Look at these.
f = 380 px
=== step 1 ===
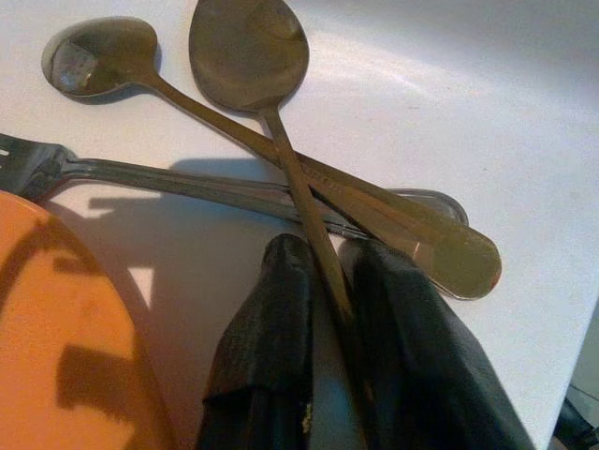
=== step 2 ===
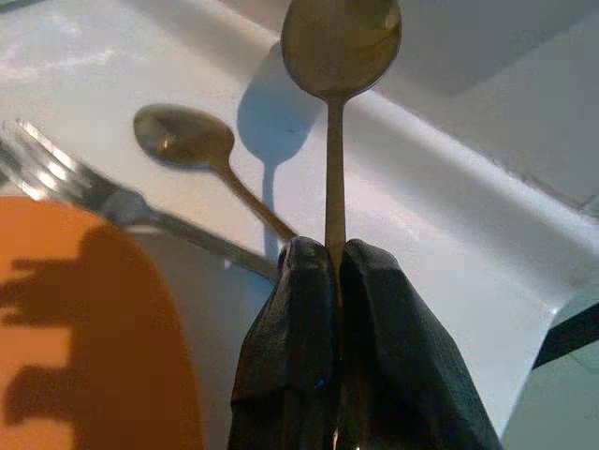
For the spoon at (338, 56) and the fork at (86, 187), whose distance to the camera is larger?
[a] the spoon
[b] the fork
b
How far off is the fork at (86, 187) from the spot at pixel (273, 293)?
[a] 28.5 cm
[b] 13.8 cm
b
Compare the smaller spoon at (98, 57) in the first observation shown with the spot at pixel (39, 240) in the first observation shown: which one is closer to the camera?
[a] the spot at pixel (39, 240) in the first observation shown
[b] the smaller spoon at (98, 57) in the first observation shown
a
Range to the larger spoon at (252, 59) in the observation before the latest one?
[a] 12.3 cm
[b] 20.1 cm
a
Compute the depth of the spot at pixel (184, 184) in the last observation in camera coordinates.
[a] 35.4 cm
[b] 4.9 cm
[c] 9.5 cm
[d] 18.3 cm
d
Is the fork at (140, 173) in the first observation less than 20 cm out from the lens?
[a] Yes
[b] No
a
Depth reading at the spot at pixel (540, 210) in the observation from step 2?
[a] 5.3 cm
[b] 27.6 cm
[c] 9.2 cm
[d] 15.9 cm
d
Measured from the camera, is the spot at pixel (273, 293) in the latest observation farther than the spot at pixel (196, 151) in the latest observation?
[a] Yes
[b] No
b
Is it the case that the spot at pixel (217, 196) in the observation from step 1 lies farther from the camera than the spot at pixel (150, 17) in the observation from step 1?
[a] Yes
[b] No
b
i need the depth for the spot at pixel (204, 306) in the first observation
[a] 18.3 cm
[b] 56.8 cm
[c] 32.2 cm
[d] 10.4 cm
d
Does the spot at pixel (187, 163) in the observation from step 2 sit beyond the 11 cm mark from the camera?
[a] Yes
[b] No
a
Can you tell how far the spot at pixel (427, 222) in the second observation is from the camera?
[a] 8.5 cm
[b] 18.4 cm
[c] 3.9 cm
b
